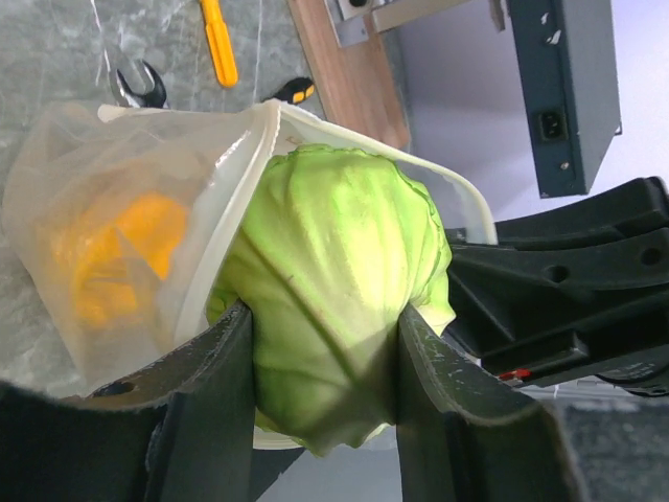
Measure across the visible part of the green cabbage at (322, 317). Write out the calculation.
Physical span ≈ 8.5 cm
Edges: (268, 429), (396, 167)
Apparent span = √((396 - 268)² + (429 - 167)²) = 292 px
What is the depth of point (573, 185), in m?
0.418
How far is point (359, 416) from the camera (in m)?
0.123
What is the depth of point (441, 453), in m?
0.072
